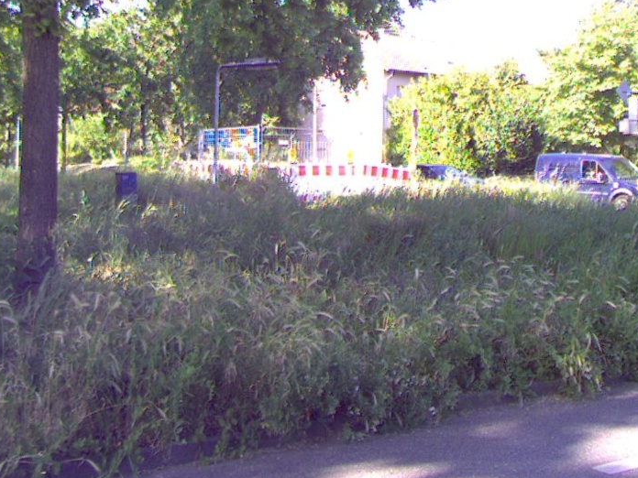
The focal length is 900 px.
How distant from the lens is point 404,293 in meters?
6.30

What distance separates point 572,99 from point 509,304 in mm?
36361

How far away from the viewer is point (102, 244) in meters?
8.06

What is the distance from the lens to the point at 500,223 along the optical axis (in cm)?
959

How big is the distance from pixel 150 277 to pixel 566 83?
123 ft

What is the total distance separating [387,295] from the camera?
250 inches

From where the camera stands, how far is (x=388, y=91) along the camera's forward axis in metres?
59.4

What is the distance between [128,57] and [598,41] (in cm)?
2181

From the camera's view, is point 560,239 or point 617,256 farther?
point 560,239

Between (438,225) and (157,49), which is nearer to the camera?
(438,225)

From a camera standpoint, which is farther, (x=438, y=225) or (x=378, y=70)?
(x=378, y=70)

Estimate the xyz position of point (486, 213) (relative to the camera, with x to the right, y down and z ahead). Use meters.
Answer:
(1.89, -0.29, 10.43)

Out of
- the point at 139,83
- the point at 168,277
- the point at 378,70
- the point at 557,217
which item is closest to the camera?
the point at 168,277

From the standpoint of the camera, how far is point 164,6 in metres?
40.8

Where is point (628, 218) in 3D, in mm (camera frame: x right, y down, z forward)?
(3377, -237, 10176)

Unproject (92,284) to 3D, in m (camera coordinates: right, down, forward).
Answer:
(-1.59, 0.30, 6.31)

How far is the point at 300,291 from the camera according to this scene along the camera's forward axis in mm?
6855

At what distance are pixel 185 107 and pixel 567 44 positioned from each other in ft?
60.8

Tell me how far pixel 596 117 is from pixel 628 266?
1411 inches

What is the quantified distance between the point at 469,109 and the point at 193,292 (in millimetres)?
43989

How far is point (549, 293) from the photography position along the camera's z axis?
7252mm

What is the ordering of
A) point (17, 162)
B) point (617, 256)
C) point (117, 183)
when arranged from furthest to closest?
point (117, 183) → point (617, 256) → point (17, 162)

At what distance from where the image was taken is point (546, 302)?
6769 millimetres
